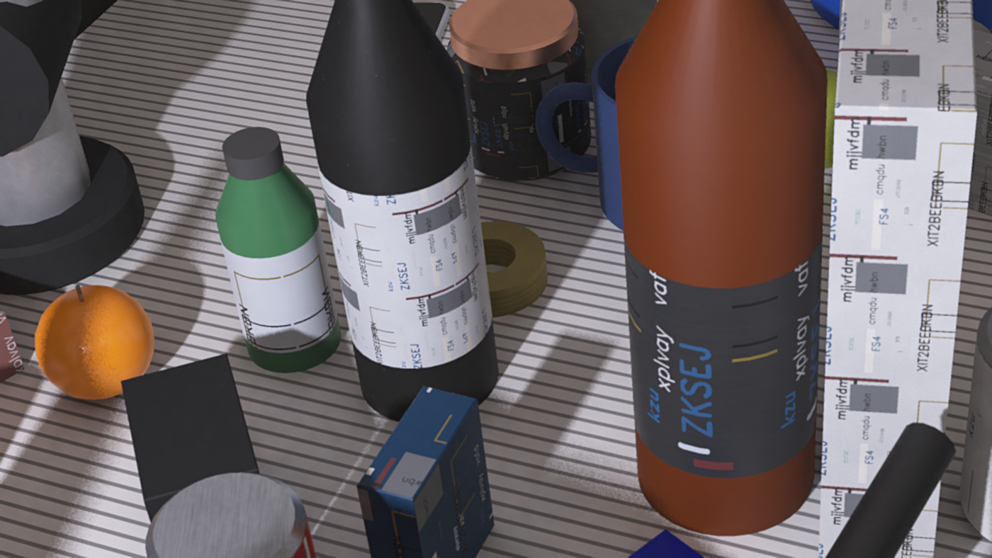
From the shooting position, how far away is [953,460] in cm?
85.5

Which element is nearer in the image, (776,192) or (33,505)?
(776,192)

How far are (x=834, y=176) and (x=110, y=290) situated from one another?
44.6cm

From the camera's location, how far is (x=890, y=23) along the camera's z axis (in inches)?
26.31

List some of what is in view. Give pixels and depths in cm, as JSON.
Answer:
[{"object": "bottle", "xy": [275, 256], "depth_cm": 90.2}, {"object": "box", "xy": [429, 483], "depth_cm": 76.2}]

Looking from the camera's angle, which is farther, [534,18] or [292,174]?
[534,18]

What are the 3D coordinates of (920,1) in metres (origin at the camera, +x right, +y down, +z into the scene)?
(0.168, -0.109, 0.679)

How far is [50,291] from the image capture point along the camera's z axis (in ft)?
3.383

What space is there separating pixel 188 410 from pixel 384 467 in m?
0.119

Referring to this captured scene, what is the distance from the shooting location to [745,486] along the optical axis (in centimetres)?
80.8

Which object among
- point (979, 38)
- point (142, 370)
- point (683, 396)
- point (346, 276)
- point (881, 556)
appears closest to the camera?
point (881, 556)

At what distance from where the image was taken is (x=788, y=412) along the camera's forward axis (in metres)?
0.790

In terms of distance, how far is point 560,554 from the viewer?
0.831 meters

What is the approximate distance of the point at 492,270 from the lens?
1.008 meters

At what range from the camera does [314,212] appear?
2.991ft

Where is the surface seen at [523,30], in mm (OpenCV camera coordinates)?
(17, -148, 1028)

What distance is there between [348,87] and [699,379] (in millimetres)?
209

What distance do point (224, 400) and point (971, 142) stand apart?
0.382 m
